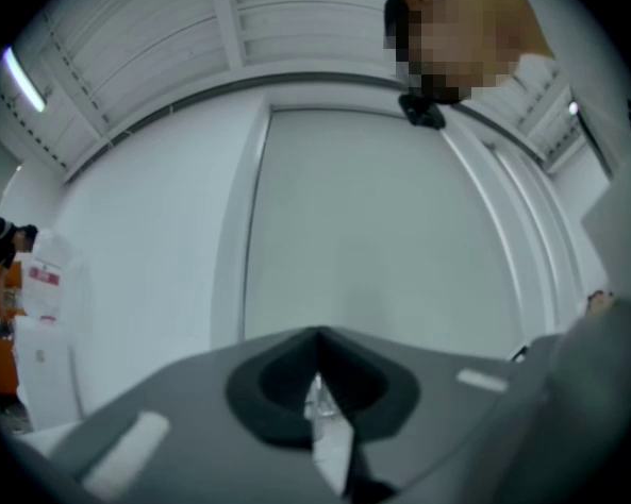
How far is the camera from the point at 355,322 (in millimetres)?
508

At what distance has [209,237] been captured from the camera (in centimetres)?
44.2

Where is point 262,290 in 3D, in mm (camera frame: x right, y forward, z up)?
(-188, 542, -138)

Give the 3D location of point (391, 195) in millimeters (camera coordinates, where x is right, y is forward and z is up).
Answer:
(366, 707, 275)

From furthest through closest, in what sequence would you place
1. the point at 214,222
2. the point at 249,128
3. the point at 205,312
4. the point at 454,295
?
the point at 249,128 > the point at 454,295 > the point at 214,222 > the point at 205,312

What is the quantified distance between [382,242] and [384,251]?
0.037 metres

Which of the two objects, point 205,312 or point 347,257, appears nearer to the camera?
point 205,312

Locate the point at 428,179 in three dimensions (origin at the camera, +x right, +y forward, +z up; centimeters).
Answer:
(65.7, 77.0, 42.2)

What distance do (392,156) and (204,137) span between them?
107.0cm

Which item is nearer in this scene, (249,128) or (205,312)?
(205,312)

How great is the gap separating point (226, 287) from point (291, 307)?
0.222 metres

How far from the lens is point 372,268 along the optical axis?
57.8 centimetres

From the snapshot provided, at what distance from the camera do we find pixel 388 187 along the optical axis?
28.55 inches

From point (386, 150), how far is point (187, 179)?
3.534 ft

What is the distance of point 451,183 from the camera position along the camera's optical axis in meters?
0.779

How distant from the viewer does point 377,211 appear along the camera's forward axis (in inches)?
26.41

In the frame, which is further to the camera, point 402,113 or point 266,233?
point 402,113

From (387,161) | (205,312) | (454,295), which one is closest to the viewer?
(205,312)

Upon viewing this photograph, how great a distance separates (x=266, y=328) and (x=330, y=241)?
38.6 cm

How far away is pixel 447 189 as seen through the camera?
75.4cm

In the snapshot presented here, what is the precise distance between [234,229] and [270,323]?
35.7 centimetres

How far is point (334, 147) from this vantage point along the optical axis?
82.4cm

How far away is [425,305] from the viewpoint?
530mm
